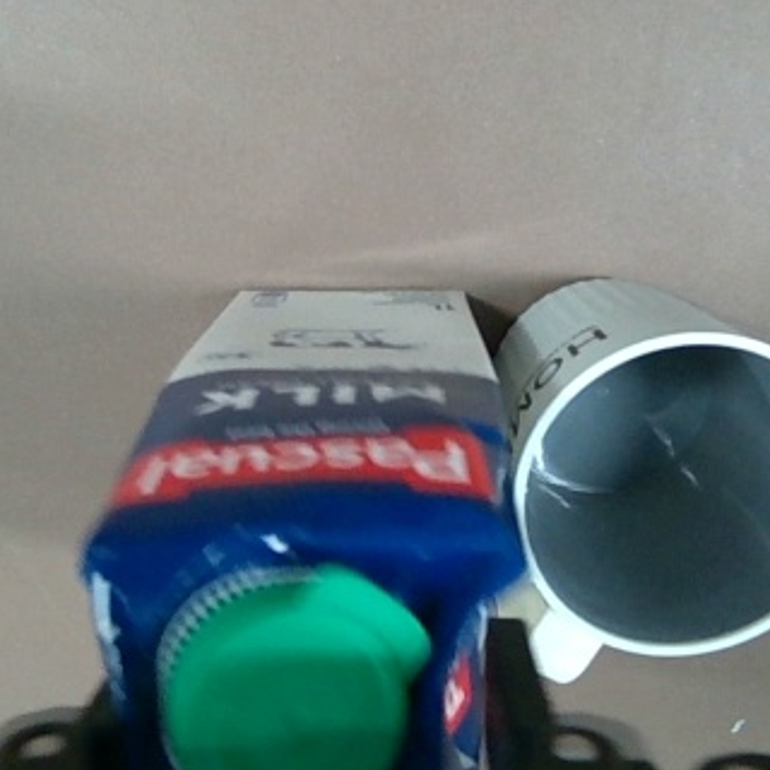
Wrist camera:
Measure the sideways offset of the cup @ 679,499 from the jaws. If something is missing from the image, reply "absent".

Right: 3.8 inches

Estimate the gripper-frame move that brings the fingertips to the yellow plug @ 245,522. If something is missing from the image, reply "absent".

absent

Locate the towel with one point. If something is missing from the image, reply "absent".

absent

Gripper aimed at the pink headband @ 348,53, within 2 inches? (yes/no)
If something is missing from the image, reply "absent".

absent

